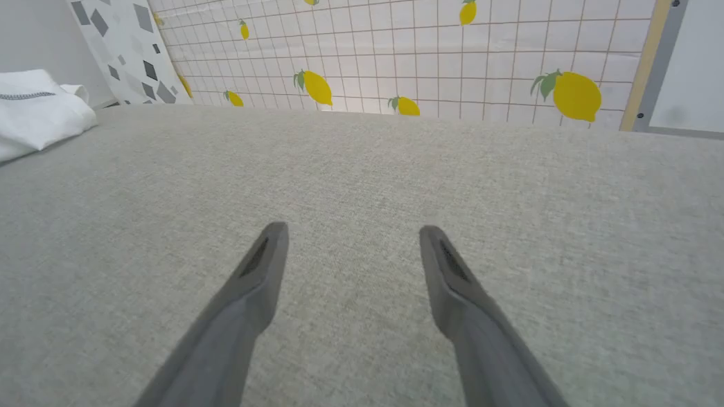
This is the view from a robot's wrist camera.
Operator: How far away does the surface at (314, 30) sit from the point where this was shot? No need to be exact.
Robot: approx. 83 centimeters
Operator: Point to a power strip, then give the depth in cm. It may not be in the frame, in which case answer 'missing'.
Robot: missing
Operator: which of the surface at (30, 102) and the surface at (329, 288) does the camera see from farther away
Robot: the surface at (30, 102)
